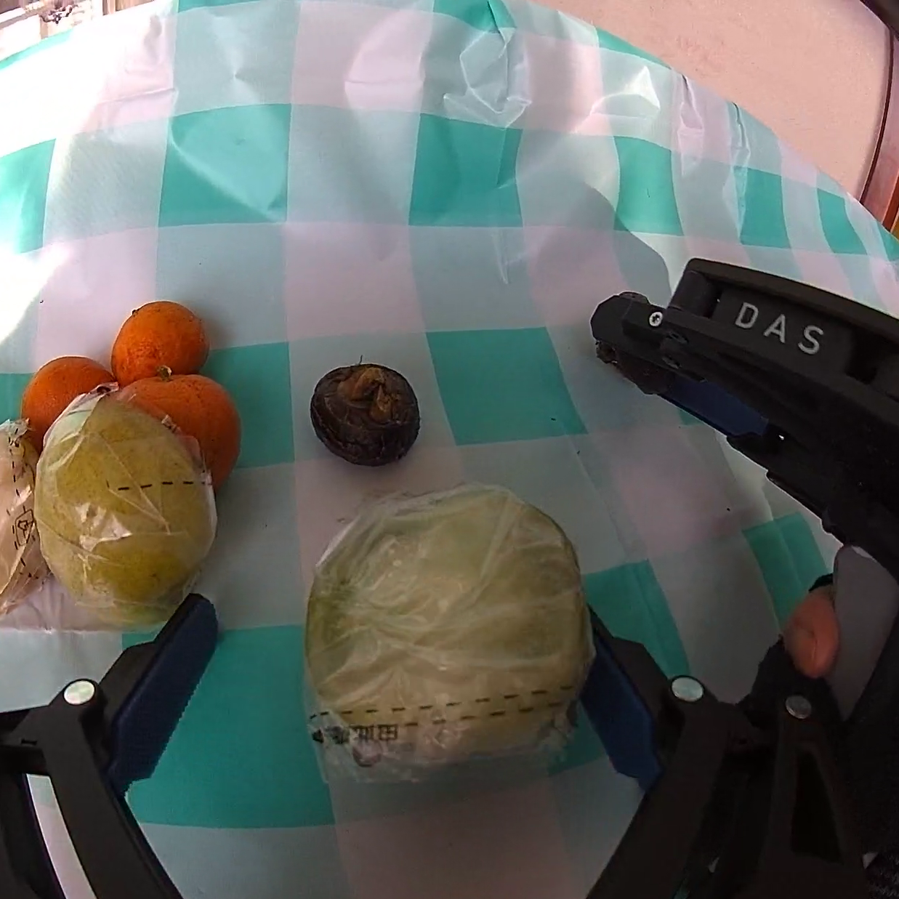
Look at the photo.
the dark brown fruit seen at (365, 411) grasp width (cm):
3.5
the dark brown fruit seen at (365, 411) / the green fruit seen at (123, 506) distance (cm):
7.8
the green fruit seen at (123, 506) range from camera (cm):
8.4
